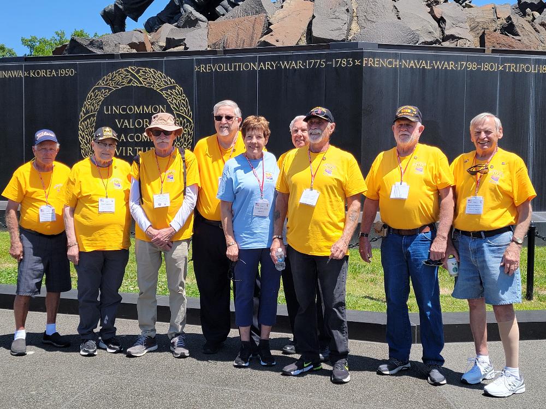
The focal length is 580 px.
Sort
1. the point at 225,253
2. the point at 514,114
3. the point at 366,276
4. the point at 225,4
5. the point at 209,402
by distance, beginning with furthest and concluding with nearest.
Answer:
the point at 225,4 > the point at 514,114 > the point at 366,276 > the point at 225,253 > the point at 209,402

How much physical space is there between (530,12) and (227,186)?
427 inches

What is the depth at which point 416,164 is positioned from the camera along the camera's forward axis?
3.99m

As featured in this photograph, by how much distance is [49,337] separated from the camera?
4.82 metres

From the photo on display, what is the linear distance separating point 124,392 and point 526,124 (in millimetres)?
8086

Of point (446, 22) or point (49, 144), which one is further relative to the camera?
point (446, 22)

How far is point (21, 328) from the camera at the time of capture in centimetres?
469

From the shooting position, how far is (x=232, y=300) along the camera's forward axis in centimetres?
595

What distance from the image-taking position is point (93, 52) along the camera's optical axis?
11.3 m

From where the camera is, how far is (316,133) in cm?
404

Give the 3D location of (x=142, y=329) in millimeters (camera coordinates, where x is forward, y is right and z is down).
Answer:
(4648, -1042, 998)

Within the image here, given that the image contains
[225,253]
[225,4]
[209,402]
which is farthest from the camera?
[225,4]

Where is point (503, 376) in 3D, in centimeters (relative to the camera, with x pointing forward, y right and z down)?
(381, 151, 113)

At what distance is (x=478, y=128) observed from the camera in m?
3.90

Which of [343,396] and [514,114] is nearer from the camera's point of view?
[343,396]

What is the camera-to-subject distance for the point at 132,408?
3.54 meters

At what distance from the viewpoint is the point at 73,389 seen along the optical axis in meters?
3.83

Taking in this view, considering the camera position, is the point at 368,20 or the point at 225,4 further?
the point at 225,4

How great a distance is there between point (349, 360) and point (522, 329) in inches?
61.4

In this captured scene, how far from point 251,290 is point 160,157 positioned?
1.26 meters

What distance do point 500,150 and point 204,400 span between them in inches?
101

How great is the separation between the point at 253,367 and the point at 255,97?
20.1 feet

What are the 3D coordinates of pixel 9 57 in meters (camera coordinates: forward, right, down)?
(11.18, -5.07, -2.83)
